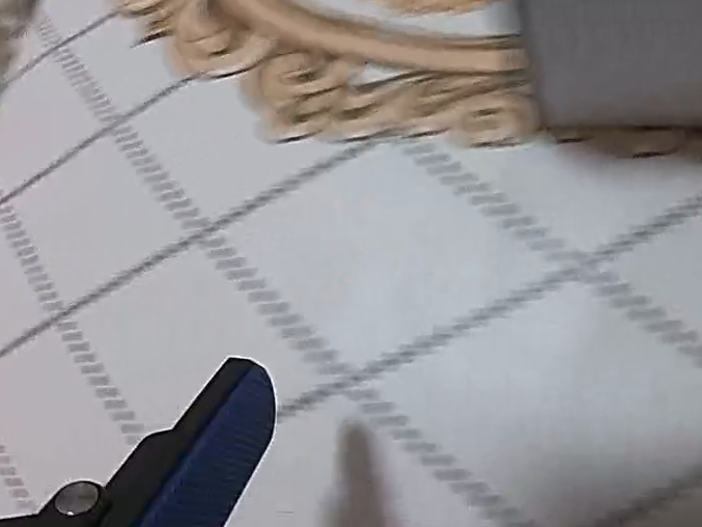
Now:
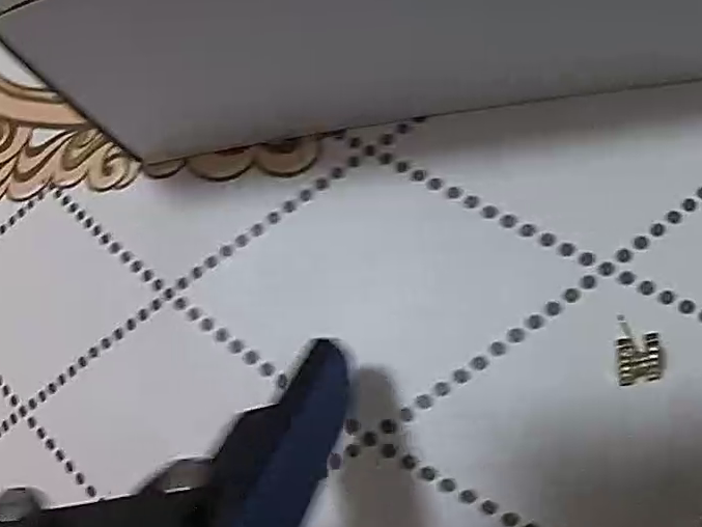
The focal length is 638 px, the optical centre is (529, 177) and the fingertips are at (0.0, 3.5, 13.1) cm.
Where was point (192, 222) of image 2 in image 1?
[607, 193]
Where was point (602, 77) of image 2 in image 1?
out of view
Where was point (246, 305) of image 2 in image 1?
[690, 286]
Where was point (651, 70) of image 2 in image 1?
out of view
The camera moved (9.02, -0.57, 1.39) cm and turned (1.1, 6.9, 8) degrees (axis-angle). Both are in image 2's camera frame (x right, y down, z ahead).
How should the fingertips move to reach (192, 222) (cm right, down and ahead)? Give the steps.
Same point in image 1: (607, 193)
Lens distortion: too large to triangulate
Depth ≈ 15.0 cm
Right of the camera ≈ -8.8 cm
Down from the camera ≈ 1.2 cm
Offset = (right, down, depth) - fingertips = (-8.8, 1.2, 15.0) - (0.0, 3.5, 13.1) = (-8.8, -2.3, 1.9) cm
Between the fingers? no
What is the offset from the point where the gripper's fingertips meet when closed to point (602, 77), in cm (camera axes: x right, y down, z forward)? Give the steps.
Same point in image 1: out of view, so can't triangulate
Depth ≈ 15.3 cm
Right of the camera = (x - centre x) × depth / focal length = (602 - 529) × 15.3 / 638 = 1.8 cm
Down from the camera = (y - centre y) × depth / focal length = (77 - 177) × 15.3 / 638 = -2.4 cm
Offset = (right, down, depth) - fingertips = (1.8, -2.4, 15.3) - (0.0, 3.5, 13.1) = (1.8, -5.9, 2.2) cm
Between the fingers? no
